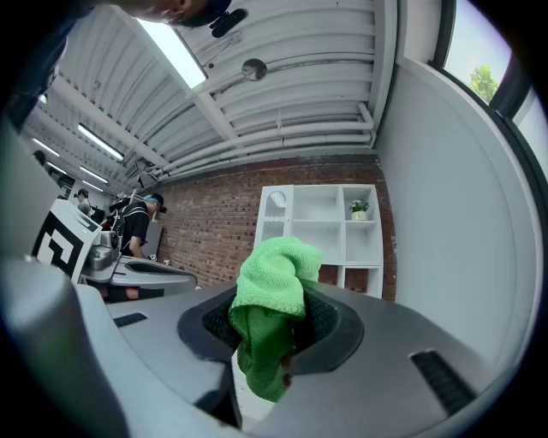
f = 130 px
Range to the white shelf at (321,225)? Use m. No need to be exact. 1.07 meters.
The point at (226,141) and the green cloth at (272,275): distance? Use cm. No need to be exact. 180 centimeters.
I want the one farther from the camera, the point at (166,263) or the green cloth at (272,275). The point at (166,263).
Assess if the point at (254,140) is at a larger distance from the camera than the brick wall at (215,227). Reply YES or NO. NO.
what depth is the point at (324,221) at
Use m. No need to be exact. 0.96 meters.
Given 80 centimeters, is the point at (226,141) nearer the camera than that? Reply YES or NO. NO.
